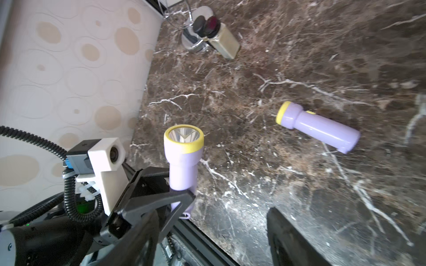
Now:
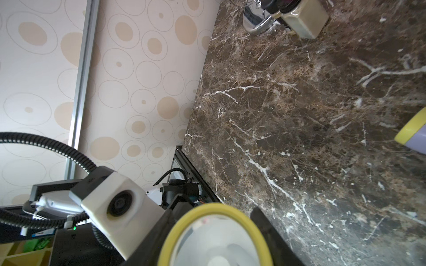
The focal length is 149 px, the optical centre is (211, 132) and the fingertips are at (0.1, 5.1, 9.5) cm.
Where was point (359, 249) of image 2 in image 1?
[268, 201]
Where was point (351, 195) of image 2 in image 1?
[261, 165]
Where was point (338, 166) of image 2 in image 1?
[253, 147]
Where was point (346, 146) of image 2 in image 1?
[256, 132]
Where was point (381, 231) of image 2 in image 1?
[278, 184]
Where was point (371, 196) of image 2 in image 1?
[271, 162]
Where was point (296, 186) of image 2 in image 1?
[229, 169]
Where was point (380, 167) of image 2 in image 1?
[273, 142]
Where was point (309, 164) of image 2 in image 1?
[236, 149]
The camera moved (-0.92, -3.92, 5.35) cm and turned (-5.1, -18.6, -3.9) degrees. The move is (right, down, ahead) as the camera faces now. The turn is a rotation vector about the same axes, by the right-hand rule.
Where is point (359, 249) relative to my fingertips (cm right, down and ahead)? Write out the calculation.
Match in image 1: (268, 201)
Lens distortion: small
Without the rotation = (268, 201) rotated by (5.1, 18.6, 3.9) degrees = (324, 203)
Disparity in y = 203 - 249 = -46 px
Pixels from centre = 203 - 132 = 71 px
Depth = (focal length * move down - pixels from centre * move ahead) / disparity = (149 * (-3.92) - 71 * 5.35) / (-46) = (-584.08 - 379.85) / (-46) = -963.93 / (-46) = 21.0 cm
Right of the camera ≈ 20.8 cm
Down from the camera ≈ 15.5 cm
Offset = (right, down, depth) - fingertips = (20.8, 15.5, 21.0) - (0.1, 5.1, 9.5) = (20.7, 10.4, 11.5) cm
Between the fingers? no
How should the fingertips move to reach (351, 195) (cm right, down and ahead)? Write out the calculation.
Match in image 1: (261, 165)
Lens distortion: small
Without the rotation = (261, 165) rotated by (5.1, 18.6, 3.9) degrees = (320, 162)
Disparity in y = 162 - 195 = -33 px
Pixels from centre = 162 - 132 = 30 px
Depth = (focal length * move down - pixels from centre * move ahead) / disparity = (149 * (-3.92) - 30 * 5.35) / (-33) = (-584.08 - 160.5) / (-33) = -744.58 / (-33) = 22.6 cm
Right of the camera ≈ 21.2 cm
Down from the camera ≈ 8.9 cm
Offset = (right, down, depth) - fingertips = (21.2, 8.9, 22.6) - (0.1, 5.1, 9.5) = (21.1, 3.8, 13.1) cm
Between the fingers? no
